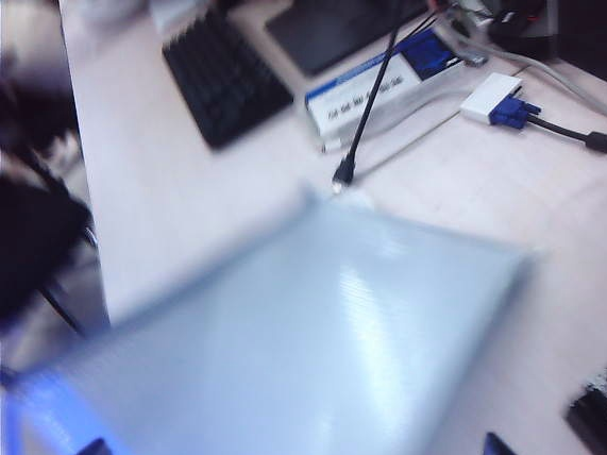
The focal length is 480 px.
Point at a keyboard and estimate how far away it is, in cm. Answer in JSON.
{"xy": [224, 74], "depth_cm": 72.5}
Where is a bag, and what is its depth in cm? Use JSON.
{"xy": [320, 340], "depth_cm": 43.7}
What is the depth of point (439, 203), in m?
0.483
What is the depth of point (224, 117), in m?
0.670
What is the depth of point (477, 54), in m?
0.579
